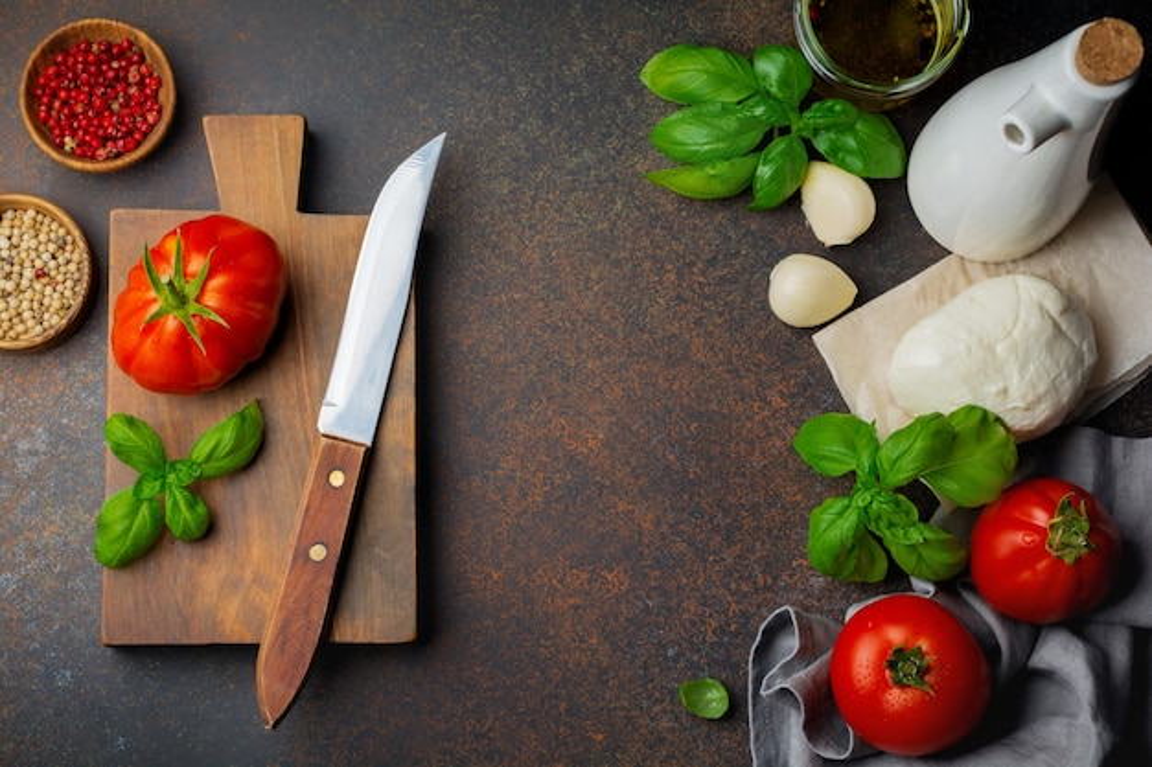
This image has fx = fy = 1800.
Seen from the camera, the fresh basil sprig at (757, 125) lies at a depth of 27.1 in.
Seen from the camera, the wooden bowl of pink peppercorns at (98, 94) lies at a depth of 27.2 in.
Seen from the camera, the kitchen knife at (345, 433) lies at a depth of 26.5 in.
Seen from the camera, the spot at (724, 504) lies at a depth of 27.6 in.
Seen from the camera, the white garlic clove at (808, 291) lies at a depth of 27.3 in.
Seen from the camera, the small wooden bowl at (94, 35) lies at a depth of 27.4 in.
